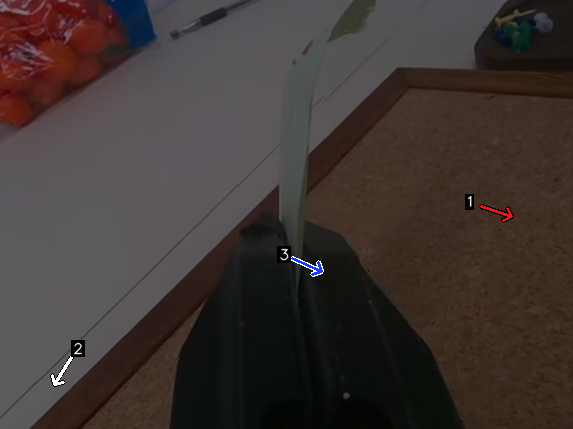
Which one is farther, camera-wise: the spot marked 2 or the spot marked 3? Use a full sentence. Depth comparison of the spot marked 2 and the spot marked 3: the farther is the spot marked 2.
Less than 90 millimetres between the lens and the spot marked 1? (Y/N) N
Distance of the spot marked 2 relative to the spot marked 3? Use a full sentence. A straight line from the spot marked 3 to the spot marked 2 would be 189 millimetres long.
